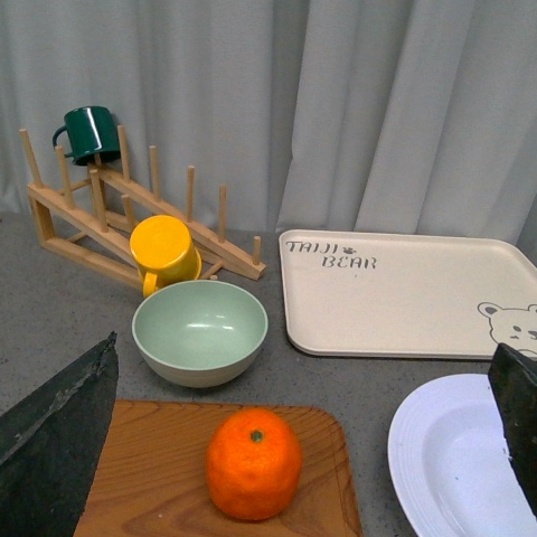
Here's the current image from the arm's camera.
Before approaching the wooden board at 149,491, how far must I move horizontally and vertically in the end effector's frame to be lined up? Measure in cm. 9.9 centimetres to the left, 26.3 centimetres down
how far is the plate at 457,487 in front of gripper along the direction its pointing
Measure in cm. 15.9 centimetres
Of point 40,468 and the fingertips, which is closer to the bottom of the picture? point 40,468
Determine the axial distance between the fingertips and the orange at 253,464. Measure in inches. 4.9 inches
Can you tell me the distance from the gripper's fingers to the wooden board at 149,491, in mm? 315 millimetres
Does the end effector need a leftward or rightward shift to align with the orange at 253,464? left
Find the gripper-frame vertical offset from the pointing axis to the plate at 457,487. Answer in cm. 28.1 centimetres down
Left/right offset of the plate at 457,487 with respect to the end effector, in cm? 16.0 centimetres to the right
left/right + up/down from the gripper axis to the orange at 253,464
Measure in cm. 1.4 centimetres to the left, 20.2 centimetres down
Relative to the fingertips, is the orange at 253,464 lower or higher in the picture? lower
